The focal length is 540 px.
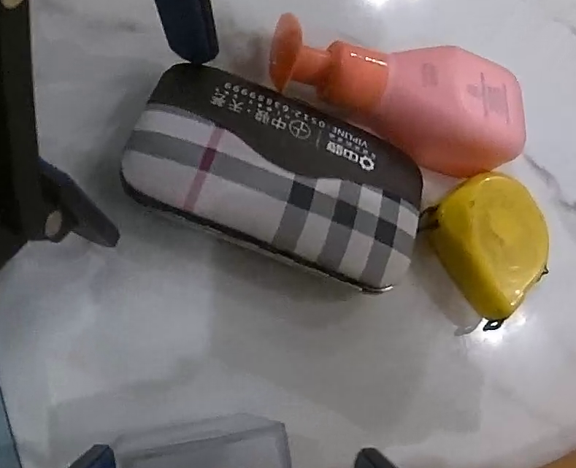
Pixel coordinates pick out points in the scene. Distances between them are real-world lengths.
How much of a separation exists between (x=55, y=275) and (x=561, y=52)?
0.279 metres

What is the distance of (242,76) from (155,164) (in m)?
0.060

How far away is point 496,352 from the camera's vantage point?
206 millimetres

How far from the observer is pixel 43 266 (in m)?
0.161

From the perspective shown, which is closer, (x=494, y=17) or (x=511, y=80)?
(x=511, y=80)

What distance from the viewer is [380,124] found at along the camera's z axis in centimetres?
19.6

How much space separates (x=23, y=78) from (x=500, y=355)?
19.4 cm

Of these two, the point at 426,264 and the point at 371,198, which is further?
the point at 426,264

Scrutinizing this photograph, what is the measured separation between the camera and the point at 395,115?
0.190 m

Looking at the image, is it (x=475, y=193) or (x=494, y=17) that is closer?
(x=475, y=193)

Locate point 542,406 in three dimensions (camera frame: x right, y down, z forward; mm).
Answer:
(110, 69, 209)

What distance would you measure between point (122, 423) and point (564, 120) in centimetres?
24.9

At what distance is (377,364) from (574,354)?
10.4 cm

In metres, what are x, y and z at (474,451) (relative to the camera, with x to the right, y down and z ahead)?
(0.074, 0.081, 0.193)

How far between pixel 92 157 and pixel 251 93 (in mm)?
57

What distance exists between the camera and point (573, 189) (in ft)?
0.803

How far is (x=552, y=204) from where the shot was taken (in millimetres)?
237

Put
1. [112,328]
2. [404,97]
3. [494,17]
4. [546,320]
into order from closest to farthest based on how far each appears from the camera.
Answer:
[112,328], [404,97], [546,320], [494,17]

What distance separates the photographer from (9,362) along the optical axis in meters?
0.151

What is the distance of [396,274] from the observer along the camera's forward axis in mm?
178

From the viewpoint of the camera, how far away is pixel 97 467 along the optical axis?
0.103m

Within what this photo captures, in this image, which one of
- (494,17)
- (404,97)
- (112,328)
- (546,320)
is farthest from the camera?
(494,17)

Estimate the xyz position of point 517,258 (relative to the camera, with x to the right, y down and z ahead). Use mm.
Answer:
(89, 7, 201)
